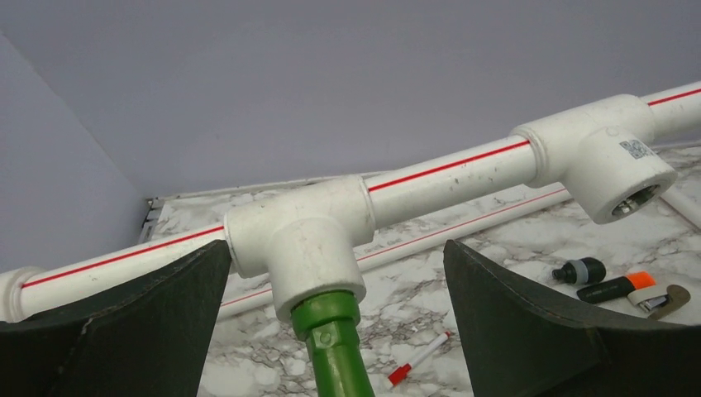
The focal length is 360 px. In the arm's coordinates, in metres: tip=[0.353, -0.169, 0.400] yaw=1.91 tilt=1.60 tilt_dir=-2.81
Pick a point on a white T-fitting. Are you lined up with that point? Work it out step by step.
White T-fitting: at (295, 231)
Going straight down, the gripper lands at: (336, 247)
Error right in the image: about -0.017 m
Error up in the image: about 0.008 m
Image right, in the arm's axes = (cos(yaw), sin(yaw)) = (cos(1.91), sin(1.91)) = (-0.333, 0.943)
Image up, in the arm's axes = (-sin(yaw), cos(yaw)) = (-0.943, -0.333)
Move = error right * image right + error up * image up = -0.017 * (-0.333, 0.943) + 0.008 * (-0.943, -0.333) = (-0.002, -0.019) m
New position = tip + move = (0.353, -0.169) + (-0.002, -0.019) = (0.351, -0.188) m
Distance to move = sqrt((-0.002)^2 + (-0.019)^2) = 0.019 m
Lined up (within 0.02 m)? 0.019 < 0.02, so yes
